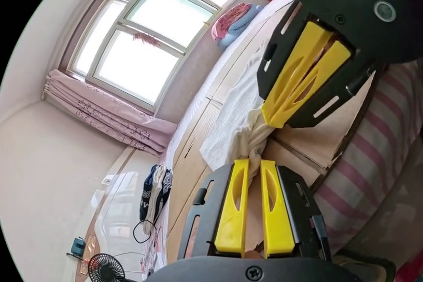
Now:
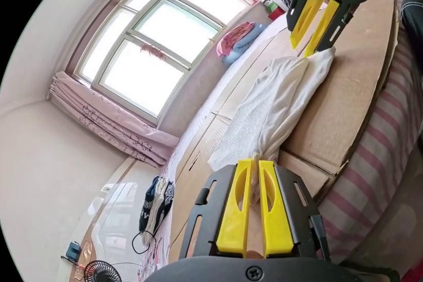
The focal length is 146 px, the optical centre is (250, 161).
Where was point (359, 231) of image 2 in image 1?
[354, 226]
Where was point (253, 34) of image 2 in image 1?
[249, 16]
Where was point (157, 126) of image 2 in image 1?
[154, 114]
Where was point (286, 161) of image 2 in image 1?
[277, 152]
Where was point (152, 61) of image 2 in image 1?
[146, 48]
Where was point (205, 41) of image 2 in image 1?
[199, 25]
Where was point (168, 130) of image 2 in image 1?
[165, 117]
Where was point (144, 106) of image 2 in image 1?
[140, 94]
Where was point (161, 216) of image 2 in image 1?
[160, 205]
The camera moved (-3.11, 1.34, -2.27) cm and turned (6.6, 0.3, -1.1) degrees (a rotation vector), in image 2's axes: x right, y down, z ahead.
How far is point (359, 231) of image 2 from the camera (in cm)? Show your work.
Match in image 1: (354, 226)
Lens distortion: too large to triangulate
Estimated depth ≈ 29.1 cm
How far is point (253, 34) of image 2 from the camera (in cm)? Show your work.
Match in image 1: (249, 16)
Lens distortion: too large to triangulate
Estimated depth ≈ 203.4 cm
